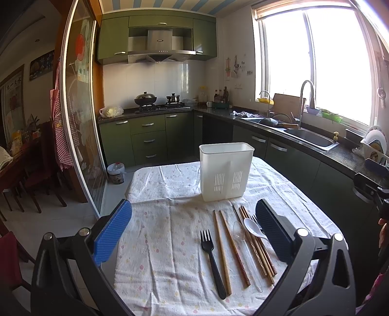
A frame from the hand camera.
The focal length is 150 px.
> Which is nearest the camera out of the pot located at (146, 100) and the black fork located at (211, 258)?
the black fork
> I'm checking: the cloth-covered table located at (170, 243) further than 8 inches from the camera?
yes
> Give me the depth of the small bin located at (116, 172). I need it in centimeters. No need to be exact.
166 centimeters
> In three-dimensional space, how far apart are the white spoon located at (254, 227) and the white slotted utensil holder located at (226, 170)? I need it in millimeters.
166 millimeters
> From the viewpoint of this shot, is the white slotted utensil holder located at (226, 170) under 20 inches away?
yes
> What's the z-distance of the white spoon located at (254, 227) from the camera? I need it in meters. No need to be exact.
0.31 meters
